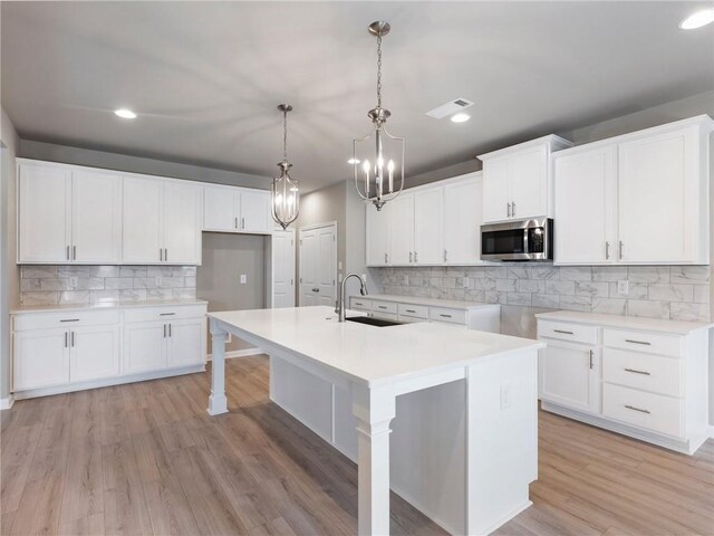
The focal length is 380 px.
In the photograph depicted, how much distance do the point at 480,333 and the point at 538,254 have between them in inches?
61.0

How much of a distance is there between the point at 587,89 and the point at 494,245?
62.2 inches

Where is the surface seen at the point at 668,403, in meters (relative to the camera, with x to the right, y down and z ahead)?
(2.16, 0.94, 2.62)

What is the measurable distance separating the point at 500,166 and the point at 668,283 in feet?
5.77

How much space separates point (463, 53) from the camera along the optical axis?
236 centimetres

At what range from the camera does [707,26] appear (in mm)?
2105

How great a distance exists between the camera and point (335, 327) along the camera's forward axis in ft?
8.53

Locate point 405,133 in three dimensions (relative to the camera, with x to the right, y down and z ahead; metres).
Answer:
(0.48, -1.34, 3.77)

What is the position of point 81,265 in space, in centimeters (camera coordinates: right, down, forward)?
(-310, -3, 426)

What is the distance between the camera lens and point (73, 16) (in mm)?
2021

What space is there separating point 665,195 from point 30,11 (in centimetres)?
419

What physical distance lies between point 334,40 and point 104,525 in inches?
113

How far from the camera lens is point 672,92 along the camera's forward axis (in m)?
2.86

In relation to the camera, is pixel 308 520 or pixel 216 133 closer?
pixel 308 520

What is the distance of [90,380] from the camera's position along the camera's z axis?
3957 mm

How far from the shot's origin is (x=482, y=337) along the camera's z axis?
7.29ft

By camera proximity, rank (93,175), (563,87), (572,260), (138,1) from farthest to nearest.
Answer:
(93,175)
(572,260)
(563,87)
(138,1)

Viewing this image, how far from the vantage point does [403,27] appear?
210 centimetres

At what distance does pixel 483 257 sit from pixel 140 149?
13.2ft

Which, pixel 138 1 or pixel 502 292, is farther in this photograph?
pixel 502 292

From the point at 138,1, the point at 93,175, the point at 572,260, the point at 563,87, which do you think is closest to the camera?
the point at 138,1

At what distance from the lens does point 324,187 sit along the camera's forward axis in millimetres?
6141

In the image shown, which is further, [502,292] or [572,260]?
[502,292]
